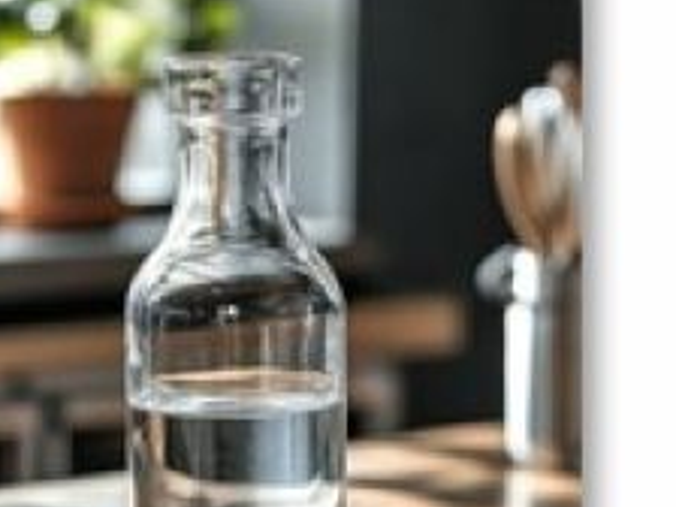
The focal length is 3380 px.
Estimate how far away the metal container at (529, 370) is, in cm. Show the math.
Edges: (528, 248), (530, 466)
Actual span ~ 10.8 cm
Span in the image = sqrt((530 - 528)**2 + (466 - 248)**2) = 218 px
Distance from the camera = focal length * actual span / span in the image = 3380 * 10.8 / 218 = 167.4 cm
